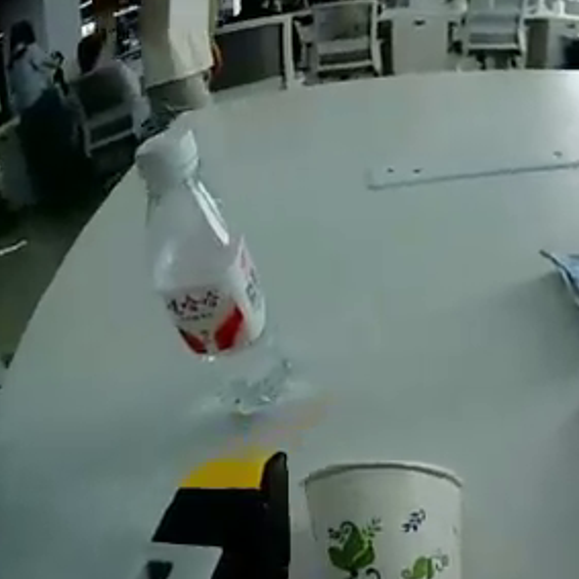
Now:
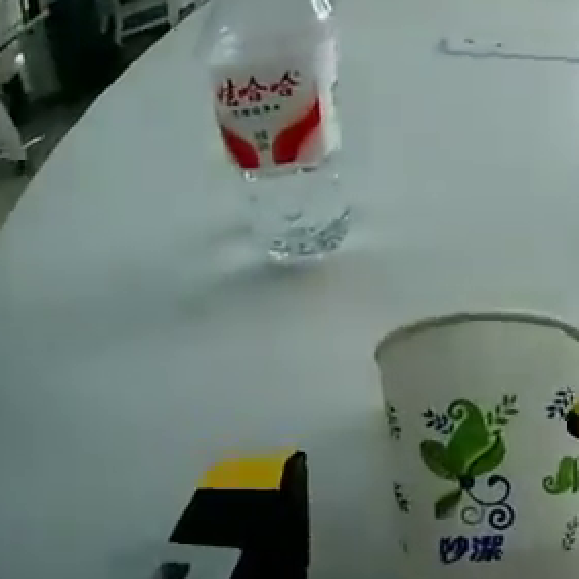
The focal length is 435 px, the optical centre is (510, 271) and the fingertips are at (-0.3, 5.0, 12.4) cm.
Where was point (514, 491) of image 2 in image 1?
[383, 578]
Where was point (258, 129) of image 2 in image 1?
[201, 329]
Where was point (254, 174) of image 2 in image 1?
[205, 356]
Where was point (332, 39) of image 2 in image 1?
[238, 254]
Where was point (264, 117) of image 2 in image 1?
[203, 321]
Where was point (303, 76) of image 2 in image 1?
[221, 293]
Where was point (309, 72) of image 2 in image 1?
[225, 289]
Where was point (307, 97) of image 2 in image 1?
[228, 306]
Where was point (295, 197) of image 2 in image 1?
[237, 363]
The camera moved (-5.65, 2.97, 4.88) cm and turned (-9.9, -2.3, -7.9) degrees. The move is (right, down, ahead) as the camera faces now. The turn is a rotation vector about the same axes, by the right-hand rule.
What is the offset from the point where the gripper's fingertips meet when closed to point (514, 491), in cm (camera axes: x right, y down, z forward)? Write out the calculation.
Same point in image 1: (383, 578)
Lens distortion: too large to triangulate
Estimated depth: about 9.7 cm
Right of the camera: about 0.1 cm
Down from the camera: about 5.4 cm
Offset = (right, down, depth) - fingertips = (0.1, 5.4, 9.7) - (-0.3, 5.0, 12.4) = (0.4, 0.4, -2.7) cm
Between the fingers? maybe
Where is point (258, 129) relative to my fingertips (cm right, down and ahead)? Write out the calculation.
Same point in image 1: (201, 329)
Lens distortion: too large to triangulate
Estimated depth: about 13.7 cm
Right of the camera: about -9.5 cm
Down from the camera: about -5.3 cm
Offset = (right, down, depth) - fingertips = (-9.5, -5.3, 13.7) - (-0.3, 5.0, 12.4) = (-9.2, -10.3, 1.3) cm
Between the fingers? no
